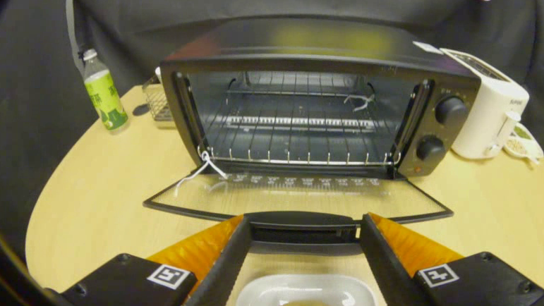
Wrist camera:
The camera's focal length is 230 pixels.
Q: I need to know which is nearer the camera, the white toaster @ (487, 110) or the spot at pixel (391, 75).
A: spot at pixel (391, 75)
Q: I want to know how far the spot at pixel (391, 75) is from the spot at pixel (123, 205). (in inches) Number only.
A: 15.7
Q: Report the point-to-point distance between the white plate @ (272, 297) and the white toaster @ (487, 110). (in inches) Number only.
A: 15.5
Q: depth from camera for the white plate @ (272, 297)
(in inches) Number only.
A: 7.5
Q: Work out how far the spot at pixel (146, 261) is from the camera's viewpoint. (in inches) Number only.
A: 3.1
